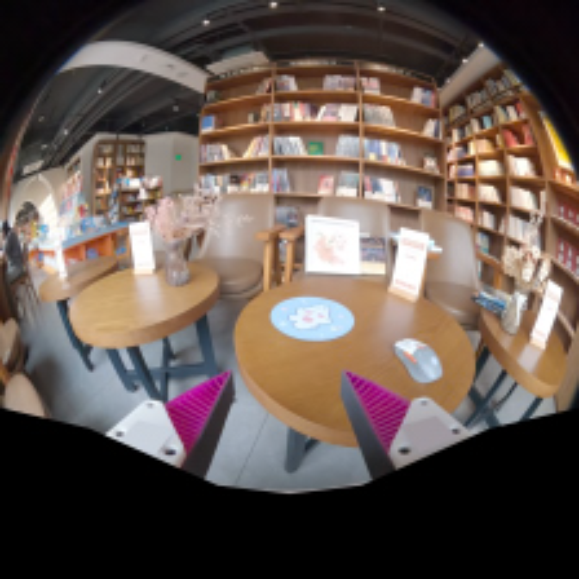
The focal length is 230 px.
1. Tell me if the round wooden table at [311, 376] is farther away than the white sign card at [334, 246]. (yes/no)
no
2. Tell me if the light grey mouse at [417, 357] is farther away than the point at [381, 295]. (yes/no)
no
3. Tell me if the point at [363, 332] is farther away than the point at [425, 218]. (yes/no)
no
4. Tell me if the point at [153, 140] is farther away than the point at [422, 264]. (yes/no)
yes
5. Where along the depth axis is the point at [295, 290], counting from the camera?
69 cm
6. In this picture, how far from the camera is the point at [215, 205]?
62 cm
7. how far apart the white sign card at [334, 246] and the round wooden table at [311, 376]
86 cm
